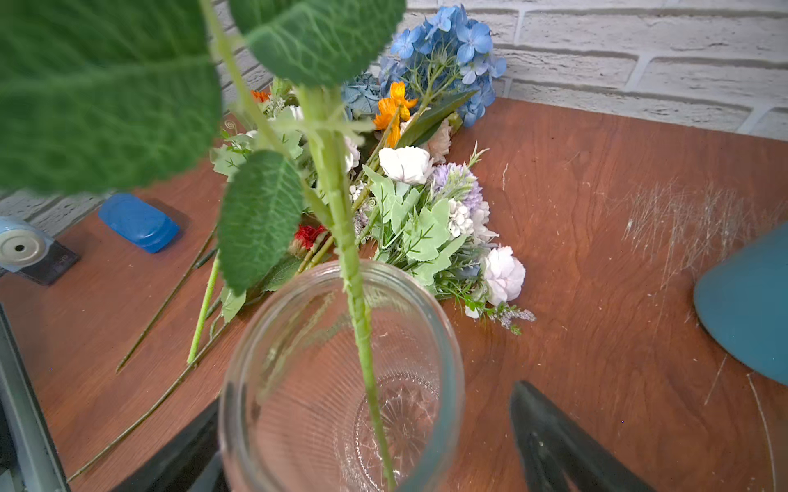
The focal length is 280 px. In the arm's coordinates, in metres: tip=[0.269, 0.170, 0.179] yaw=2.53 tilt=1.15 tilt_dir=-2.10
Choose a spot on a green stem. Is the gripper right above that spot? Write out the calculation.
Green stem: pixel (193, 351)
Where the gripper would land: (413, 441)
Error right in the picture ≈ -0.226 m
Error up in the picture ≈ 0.081 m
Picture right, in the arm's axes = (cos(yaw), sin(yaw)) = (cos(2.53), sin(2.53)) = (-0.819, 0.574)
Picture up, in the arm's axes = (-sin(yaw), cos(yaw)) = (-0.574, -0.819)
Move = error right × picture right + error up × picture up = -0.226 × (-0.819, 0.574) + 0.081 × (-0.574, -0.819) = (0.139, -0.196) m
Target = tip + move = (0.269, 0.170) + (0.139, -0.196) = (0.408, -0.026) m
Length of the move = √(0.139² + (-0.196)²) = 0.240 m
Lined up (within 0.02 m)? 0.240 ≥ 0.02, so no
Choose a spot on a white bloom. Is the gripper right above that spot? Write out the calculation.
White bloom: pixel (505, 270)
Where the gripper would land: (413, 441)
Error right in the picture ≈ 0.093 m
Error up in the picture ≈ 0.107 m
Picture right, in the arm's axes = (cos(yaw), sin(yaw)) = (cos(2.53), sin(2.53)) = (-0.819, 0.574)
Picture up, in the arm's axes = (-sin(yaw), cos(yaw)) = (-0.574, -0.819)
Move = error right × picture right + error up × picture up = 0.093 × (-0.819, 0.574) + 0.107 × (-0.574, -0.819) = (-0.138, -0.034) m
Target = tip + move = (0.269, 0.170) + (-0.138, -0.034) = (0.131, 0.136) m
Length of the move = √((-0.138)² + (-0.034)²) = 0.142 m
Lined up (within 0.02 m)? 0.142 ≥ 0.02, so no
